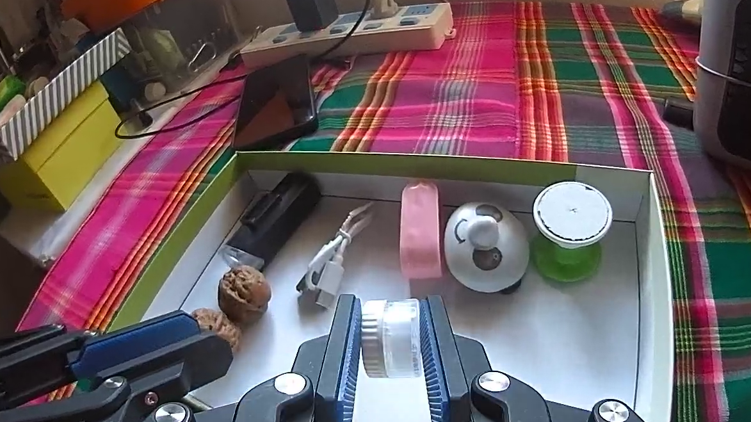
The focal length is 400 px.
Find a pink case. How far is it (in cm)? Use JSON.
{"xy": [421, 237], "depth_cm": 17.5}
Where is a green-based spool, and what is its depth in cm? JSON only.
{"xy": [572, 227], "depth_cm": 14.6}
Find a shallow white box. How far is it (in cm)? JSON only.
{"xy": [655, 291], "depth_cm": 12.6}
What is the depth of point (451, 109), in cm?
28.0
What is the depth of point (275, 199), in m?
0.217
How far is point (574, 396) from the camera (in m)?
0.129
